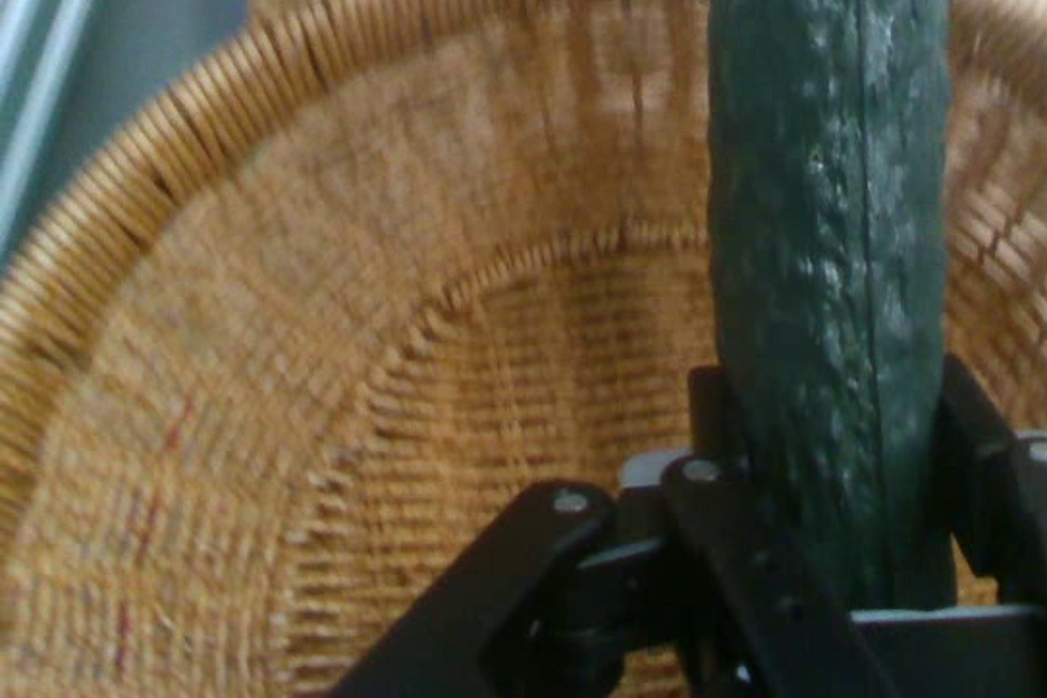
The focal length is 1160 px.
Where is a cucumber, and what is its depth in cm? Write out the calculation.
Pixel: (832, 216)
Endpoints: (710, 191), (941, 190)
Apparent span = sqrt((941 - 710)^2 + (191 - 190)^2) = 231 px
Physical span ≈ 3.0 cm
Distance = focal length * physical span / apparent span = 1160 * 3.0 / 231 = 15.1 cm
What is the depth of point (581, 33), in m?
0.264
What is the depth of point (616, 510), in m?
0.134
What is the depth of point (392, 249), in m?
0.277
